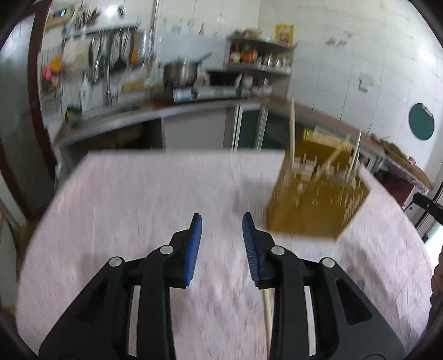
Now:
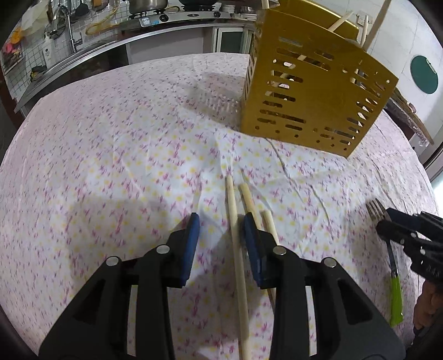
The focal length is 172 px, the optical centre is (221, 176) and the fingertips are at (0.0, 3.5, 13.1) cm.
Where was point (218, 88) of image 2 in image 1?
[251, 195]
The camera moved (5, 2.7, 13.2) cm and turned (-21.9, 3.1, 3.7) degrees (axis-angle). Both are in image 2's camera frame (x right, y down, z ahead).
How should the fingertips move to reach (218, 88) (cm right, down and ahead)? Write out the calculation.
Same point in image 1: (251, 195)
Lens distortion: too large to triangulate
Depth by eye ≈ 22.7 cm
Right of the camera ≈ -0.4 cm
Down from the camera ≈ -12.9 cm
Offset = (right, down, depth) − fingertips = (-0.4, -12.9, 22.7) − (0.0, 3.5, 13.1) = (-0.4, -16.4, 9.6) cm
Between the fingers? no
